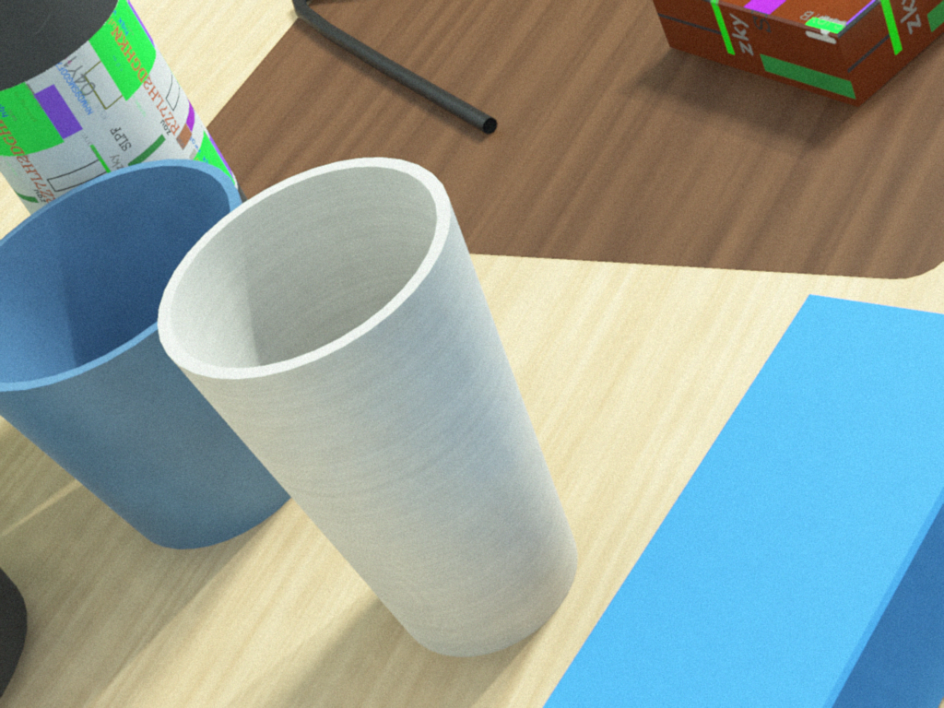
Check whether the distance from the camera to the point at 258,97 exceeds 300 millimetres. (yes/no)
Yes
Which is closest to the camera between the point at 76,359 and the cup located at 134,393?
The cup located at 134,393
Is the point at 287,362 nearer to the camera than the point at 76,451, or the other way round?
The point at 287,362
If I'm looking through this camera, how far away is the point at 629,596? (Unit: millimeters) No need to be exact. Write numbers in words.
Three hundred fifty-eight millimetres
Which is more close to camera, the point at 4,188 or the point at 244,460?
The point at 244,460
